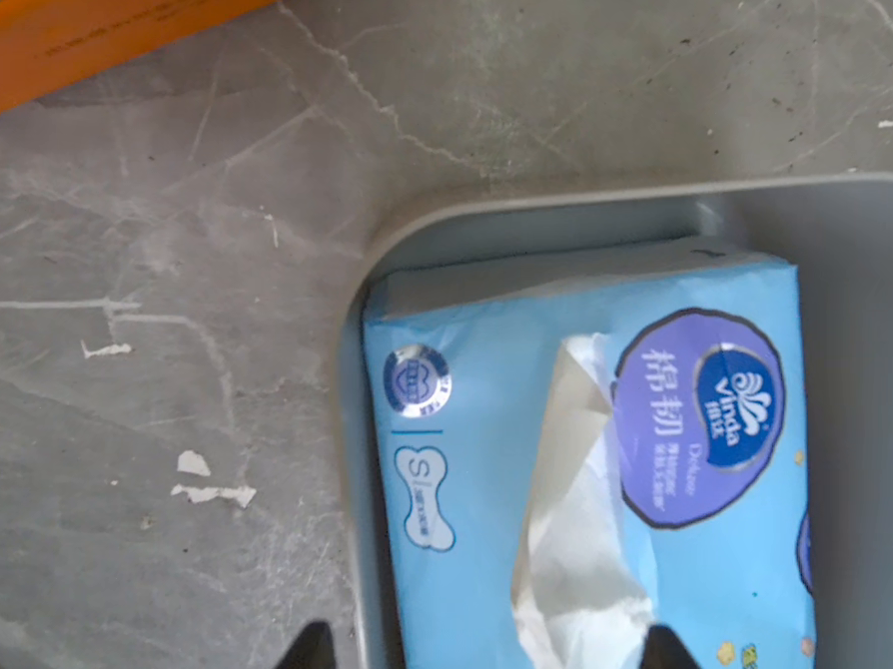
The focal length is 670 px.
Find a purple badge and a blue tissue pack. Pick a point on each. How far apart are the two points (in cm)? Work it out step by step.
Purple badge: pixel (702, 382), depth ≈ 14.3 cm
Blue tissue pack: pixel (688, 308), depth ≈ 14.3 cm
Gap across the image ≈ 1.5 cm
Depth gap = 14.3 - 14.3 = 0.0 cm
Total distance = √(gap across the image² + depth gap²) = √(1.5² + 0.0²) = 1.5 cm
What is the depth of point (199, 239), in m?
0.187
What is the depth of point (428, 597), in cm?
14.4
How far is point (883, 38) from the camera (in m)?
0.202
